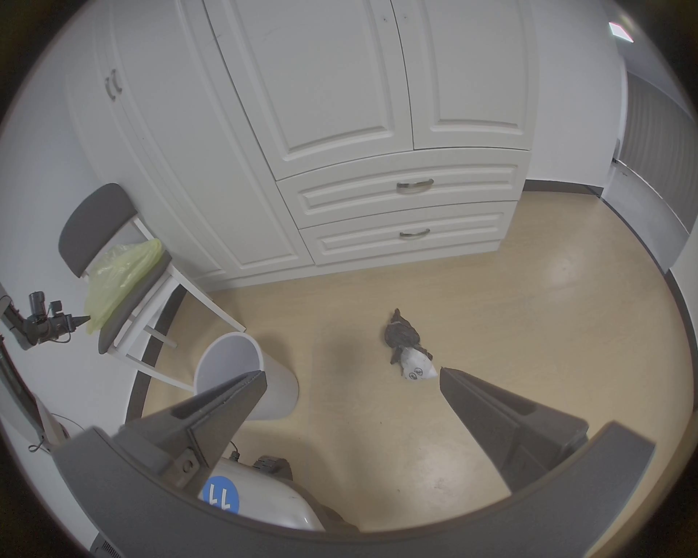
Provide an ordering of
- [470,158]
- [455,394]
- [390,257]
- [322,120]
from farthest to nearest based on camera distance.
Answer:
[390,257], [470,158], [322,120], [455,394]

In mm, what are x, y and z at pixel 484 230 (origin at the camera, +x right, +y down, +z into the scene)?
(525, -188, 616)

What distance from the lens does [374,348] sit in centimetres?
58.2

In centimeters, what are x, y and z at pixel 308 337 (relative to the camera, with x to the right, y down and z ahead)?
(-14.5, 20.9, 66.0)

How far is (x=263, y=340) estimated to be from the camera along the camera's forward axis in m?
0.688

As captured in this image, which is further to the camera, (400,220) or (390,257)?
(390,257)

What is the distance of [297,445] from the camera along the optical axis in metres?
0.427

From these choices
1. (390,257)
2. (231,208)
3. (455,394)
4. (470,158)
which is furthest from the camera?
(390,257)

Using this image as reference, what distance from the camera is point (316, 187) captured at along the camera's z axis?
514 millimetres

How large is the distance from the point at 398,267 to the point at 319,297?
354 millimetres

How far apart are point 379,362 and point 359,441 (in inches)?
9.44

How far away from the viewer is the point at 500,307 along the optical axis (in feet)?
1.809

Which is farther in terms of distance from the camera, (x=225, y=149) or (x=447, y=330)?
(x=447, y=330)

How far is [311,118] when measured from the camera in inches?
14.45

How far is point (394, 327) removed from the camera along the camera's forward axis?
51.6cm

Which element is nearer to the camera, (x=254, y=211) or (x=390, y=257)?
(x=254, y=211)

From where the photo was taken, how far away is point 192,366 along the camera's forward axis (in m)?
0.664

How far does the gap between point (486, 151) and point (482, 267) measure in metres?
0.450

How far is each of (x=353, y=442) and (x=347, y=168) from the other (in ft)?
2.462

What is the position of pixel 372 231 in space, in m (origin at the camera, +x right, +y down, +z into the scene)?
(0.082, -0.166, 0.641)

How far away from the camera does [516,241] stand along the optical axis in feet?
2.329

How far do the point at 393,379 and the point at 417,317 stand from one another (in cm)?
22.1

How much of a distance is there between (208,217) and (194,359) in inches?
25.33
